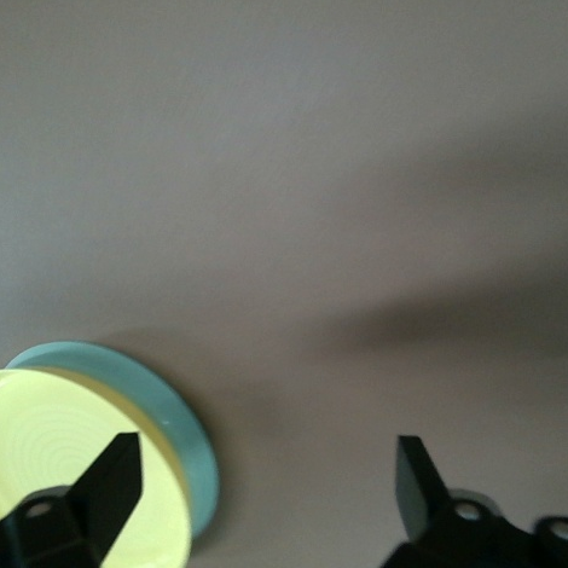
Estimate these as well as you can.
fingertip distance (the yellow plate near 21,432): 24 centimeters
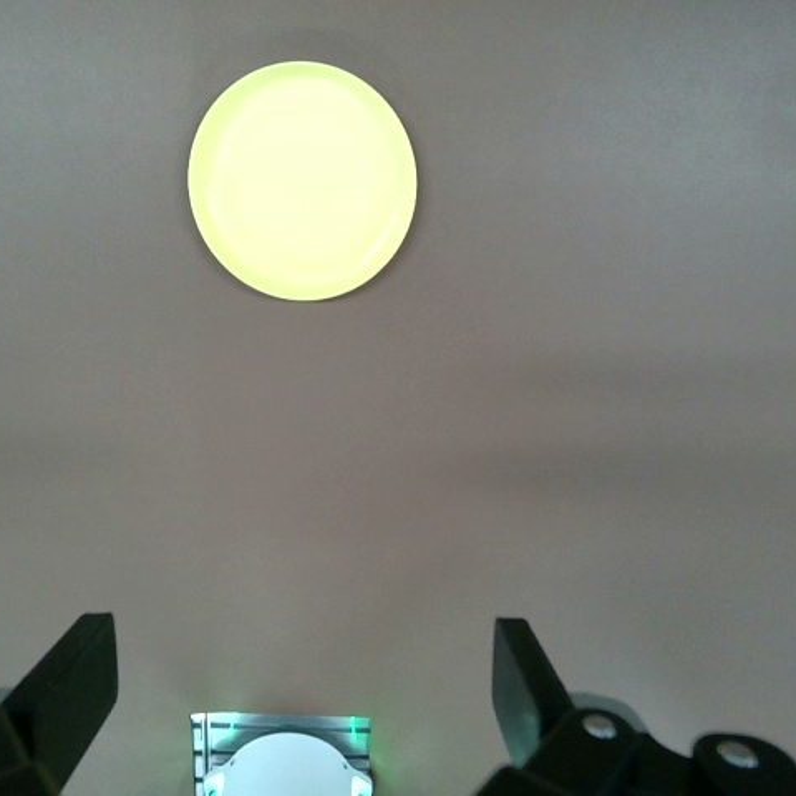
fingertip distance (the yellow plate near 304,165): 45 centimeters
